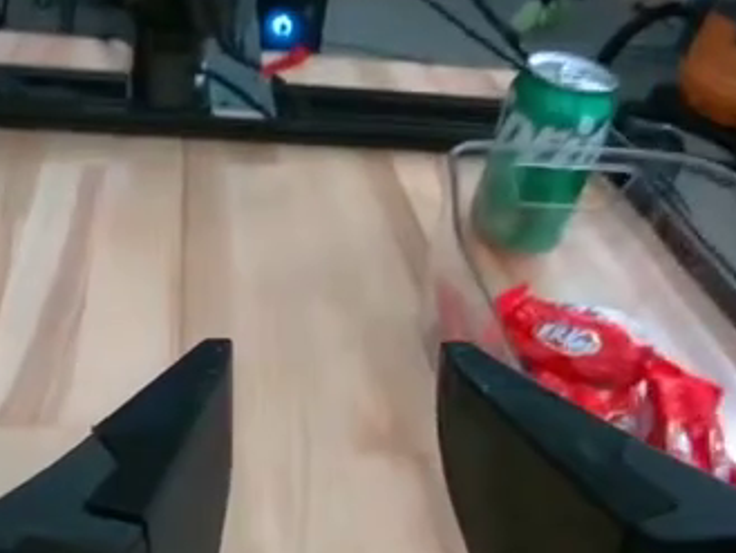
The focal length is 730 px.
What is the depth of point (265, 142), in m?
0.579
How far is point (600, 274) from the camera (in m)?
0.487
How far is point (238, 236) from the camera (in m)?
0.475
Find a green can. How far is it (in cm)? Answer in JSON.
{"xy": [558, 113], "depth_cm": 43.1}
